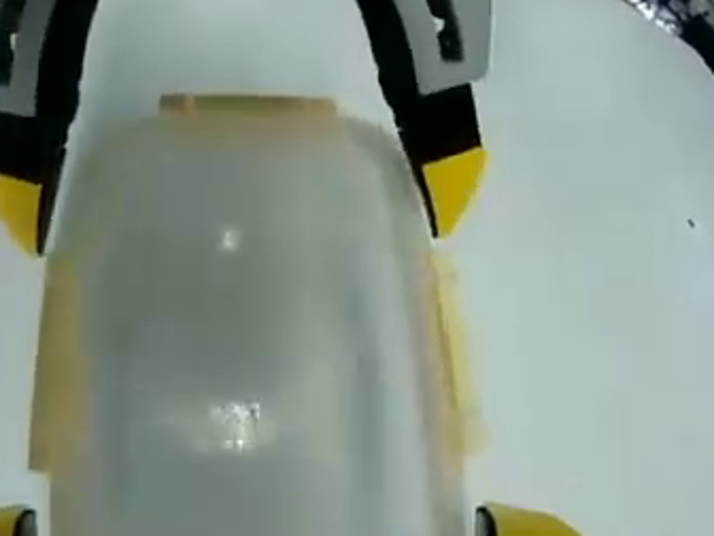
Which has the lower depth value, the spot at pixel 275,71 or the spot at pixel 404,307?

spot at pixel 404,307

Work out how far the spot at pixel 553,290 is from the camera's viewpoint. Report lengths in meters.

0.251

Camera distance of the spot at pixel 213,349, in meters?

0.174

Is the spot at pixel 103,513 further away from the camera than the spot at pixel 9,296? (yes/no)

no

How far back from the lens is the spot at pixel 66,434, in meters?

0.143

